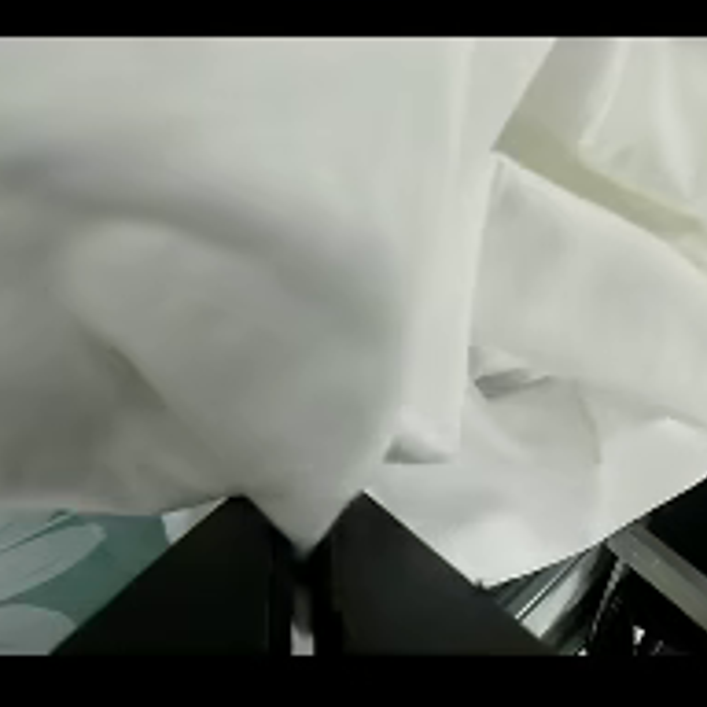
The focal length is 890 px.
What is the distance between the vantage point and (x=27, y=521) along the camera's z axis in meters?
0.179

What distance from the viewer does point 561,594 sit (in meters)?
0.536

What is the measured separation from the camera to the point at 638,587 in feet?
2.002

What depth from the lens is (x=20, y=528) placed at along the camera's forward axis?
0.587 feet

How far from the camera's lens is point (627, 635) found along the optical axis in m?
0.624

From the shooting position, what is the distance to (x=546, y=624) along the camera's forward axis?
0.539 metres
